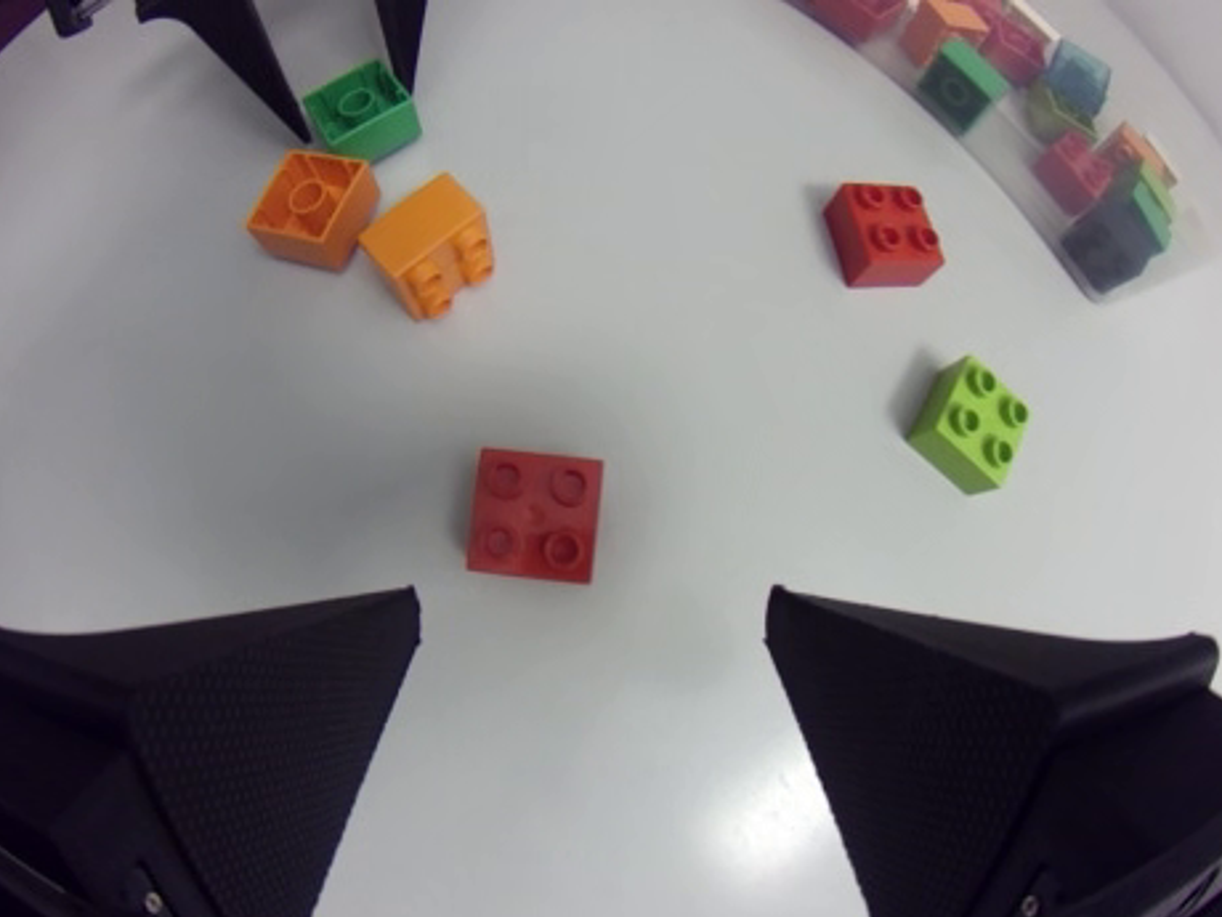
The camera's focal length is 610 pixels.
1. I need the width of the red brick near column 537, row 511.
3.2 centimeters
2. Say the depth of the red brick near column 537, row 511.
14.9 centimeters
3. Give the depth of the lime green brick near column 973, row 423 relative to the camera.
16.0 centimeters
4. Tell me how far it is between the lime green brick near column 973, row 423 and the container near column 1050, row 134.
13.0 centimeters
